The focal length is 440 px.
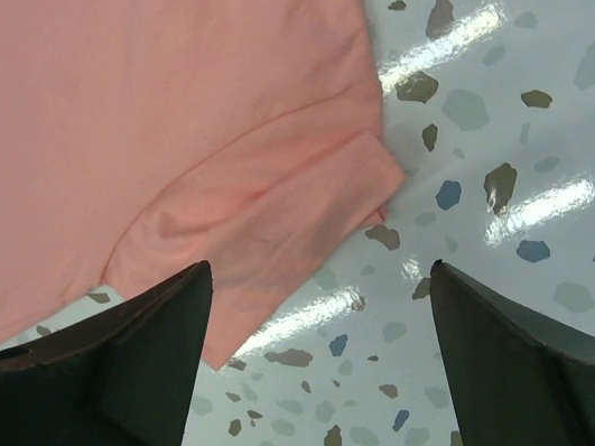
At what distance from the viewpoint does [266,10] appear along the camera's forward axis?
23.6 centimetres

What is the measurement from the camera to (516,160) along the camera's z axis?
21.2 cm

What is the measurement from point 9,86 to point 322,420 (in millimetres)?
297

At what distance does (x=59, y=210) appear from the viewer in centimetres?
30.6

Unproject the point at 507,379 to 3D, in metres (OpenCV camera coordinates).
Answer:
(0.042, 0.032, 0.086)

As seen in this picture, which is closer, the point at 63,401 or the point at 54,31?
the point at 63,401

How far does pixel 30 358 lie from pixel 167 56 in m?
0.22

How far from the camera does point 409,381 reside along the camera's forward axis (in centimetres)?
25.2

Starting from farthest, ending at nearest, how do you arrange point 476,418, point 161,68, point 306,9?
point 161,68 → point 306,9 → point 476,418

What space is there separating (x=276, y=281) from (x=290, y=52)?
13.0 cm

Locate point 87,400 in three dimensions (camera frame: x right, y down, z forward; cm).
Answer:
(-3.4, 2.9, 7.4)

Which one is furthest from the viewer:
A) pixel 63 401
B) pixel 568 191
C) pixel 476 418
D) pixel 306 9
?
pixel 306 9

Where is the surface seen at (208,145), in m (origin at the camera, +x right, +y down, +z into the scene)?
(-0.052, -0.046, 0.262)

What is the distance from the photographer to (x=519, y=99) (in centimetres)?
20.6

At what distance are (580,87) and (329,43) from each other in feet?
0.41

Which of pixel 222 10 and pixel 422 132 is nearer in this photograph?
pixel 422 132

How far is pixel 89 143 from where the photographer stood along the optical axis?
28.8 cm

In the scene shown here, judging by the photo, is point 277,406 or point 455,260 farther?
point 277,406

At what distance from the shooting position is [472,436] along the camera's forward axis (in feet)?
0.35

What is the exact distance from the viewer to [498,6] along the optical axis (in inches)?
7.91

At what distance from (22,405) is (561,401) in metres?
0.08

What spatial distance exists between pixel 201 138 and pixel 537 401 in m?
0.23

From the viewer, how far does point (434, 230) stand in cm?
23.1
